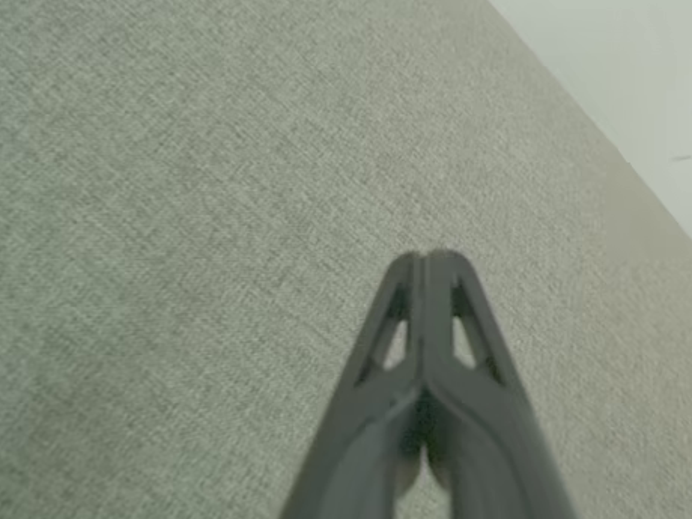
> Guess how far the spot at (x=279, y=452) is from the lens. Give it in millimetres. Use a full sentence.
The spot at (x=279, y=452) lies at roughly 167 mm from the camera.
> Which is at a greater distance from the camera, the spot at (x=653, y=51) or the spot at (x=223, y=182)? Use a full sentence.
Comparing how far the spot at (x=653, y=51) and the spot at (x=223, y=182) are from the camera, the farther is the spot at (x=653, y=51).
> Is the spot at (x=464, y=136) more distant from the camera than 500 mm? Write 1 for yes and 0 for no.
0
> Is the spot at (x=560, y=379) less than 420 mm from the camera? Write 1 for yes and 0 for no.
1
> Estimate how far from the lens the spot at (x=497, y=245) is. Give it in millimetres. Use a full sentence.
The distance between the lens and the spot at (x=497, y=245) is 251 mm.
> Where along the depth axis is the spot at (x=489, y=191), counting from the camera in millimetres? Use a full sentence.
The z-distance from the camera to the spot at (x=489, y=191) is 263 mm.
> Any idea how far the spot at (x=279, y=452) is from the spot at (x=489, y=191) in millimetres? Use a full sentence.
From the spot at (x=279, y=452) to the spot at (x=489, y=191) it is 134 mm.
